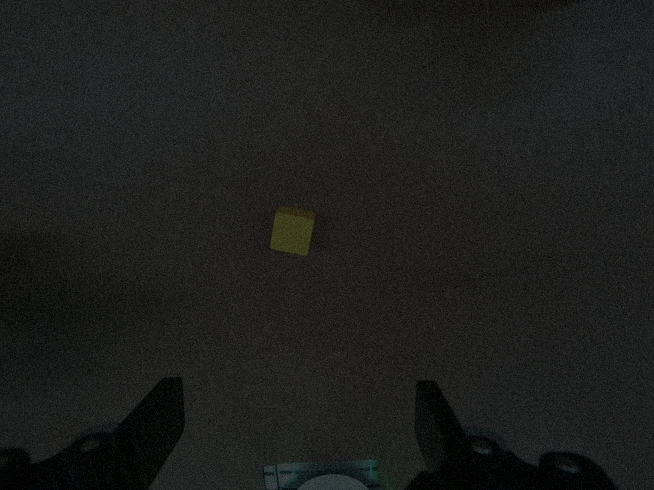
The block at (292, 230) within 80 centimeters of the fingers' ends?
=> yes
